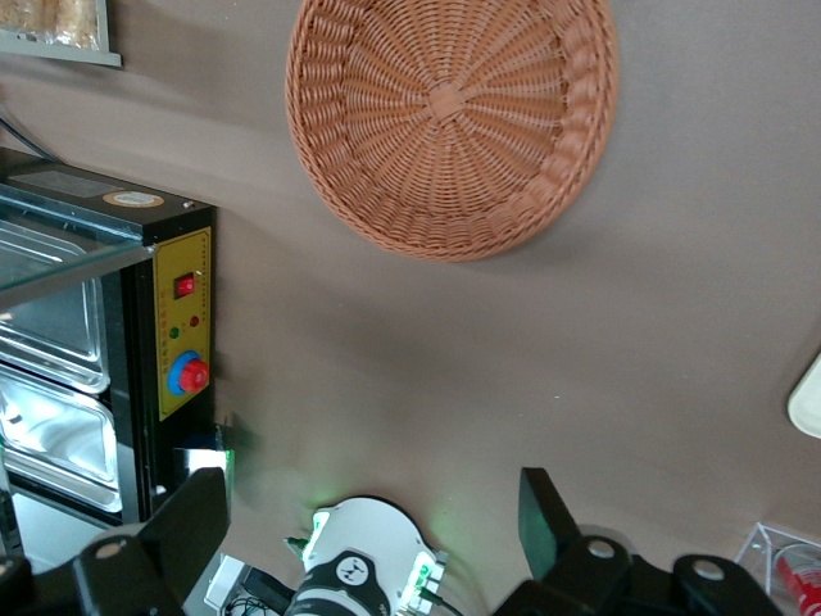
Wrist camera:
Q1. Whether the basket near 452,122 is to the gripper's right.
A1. Yes.

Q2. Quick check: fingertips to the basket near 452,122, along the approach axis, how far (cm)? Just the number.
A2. 35.2

